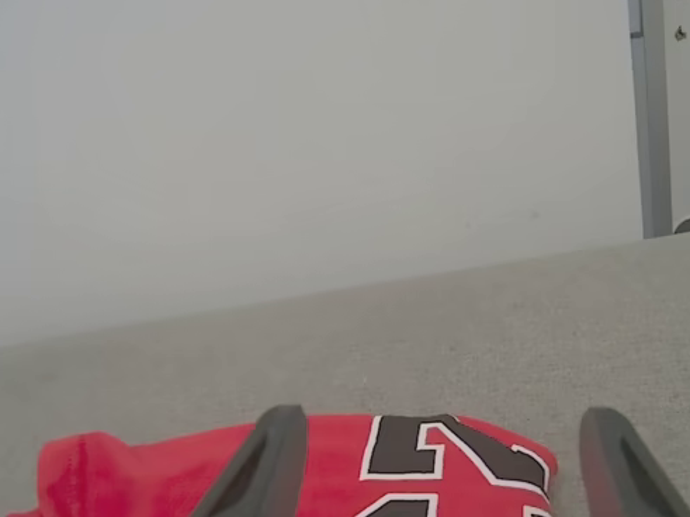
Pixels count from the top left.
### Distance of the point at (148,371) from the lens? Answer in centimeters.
45.7

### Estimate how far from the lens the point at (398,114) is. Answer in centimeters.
63.0

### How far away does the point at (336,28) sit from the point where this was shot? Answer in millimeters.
607

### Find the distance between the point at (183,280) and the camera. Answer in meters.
0.756

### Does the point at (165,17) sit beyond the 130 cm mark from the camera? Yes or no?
no

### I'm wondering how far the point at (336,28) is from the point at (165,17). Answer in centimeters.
14.9

